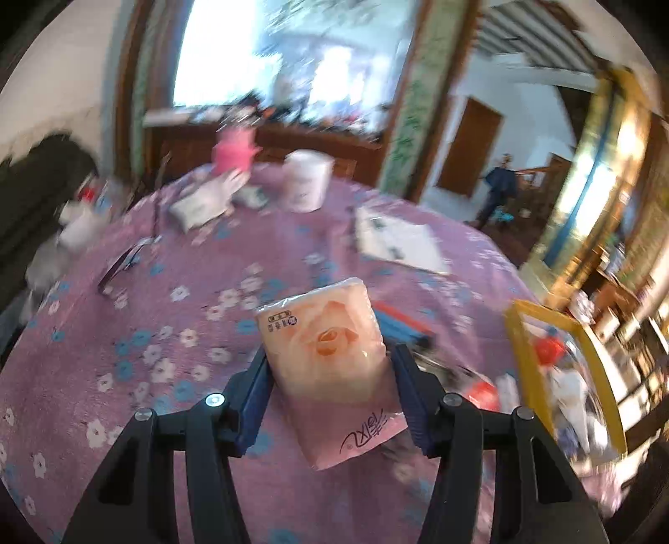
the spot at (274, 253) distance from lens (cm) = 37.0
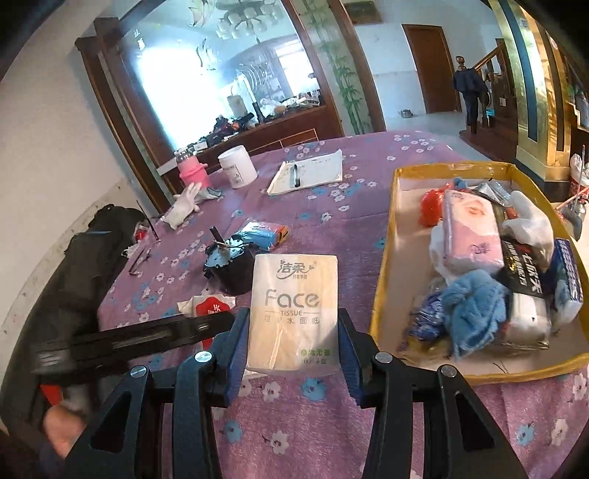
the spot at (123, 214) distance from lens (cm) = 126.5
